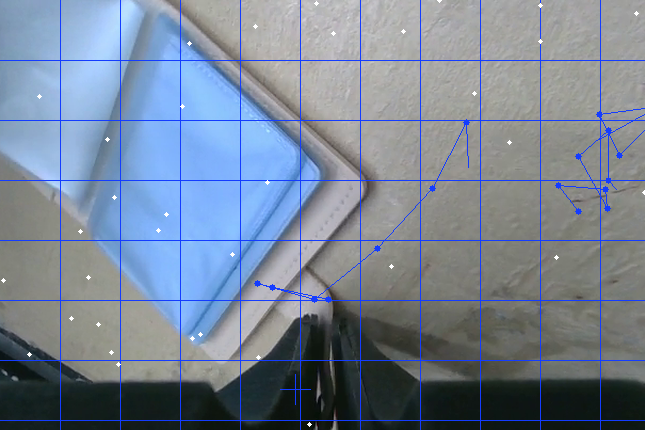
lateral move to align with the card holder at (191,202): Left: 0.05 metres
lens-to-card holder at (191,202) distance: 0.16 metres
